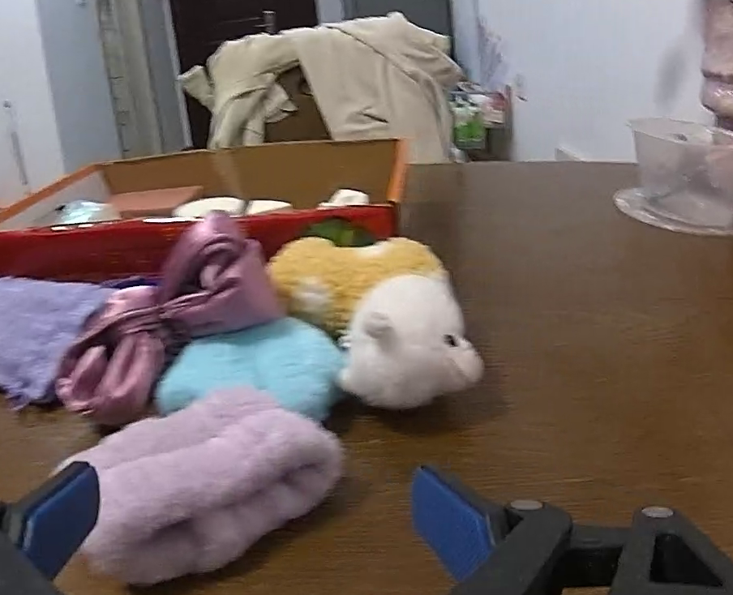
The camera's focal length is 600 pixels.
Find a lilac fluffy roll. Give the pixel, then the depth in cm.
[223, 465], 20 cm
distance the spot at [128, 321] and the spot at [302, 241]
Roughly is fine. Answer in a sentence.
It comes to 11 cm.
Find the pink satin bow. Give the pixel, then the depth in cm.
[168, 312], 29 cm
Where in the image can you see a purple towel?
[12, 331]
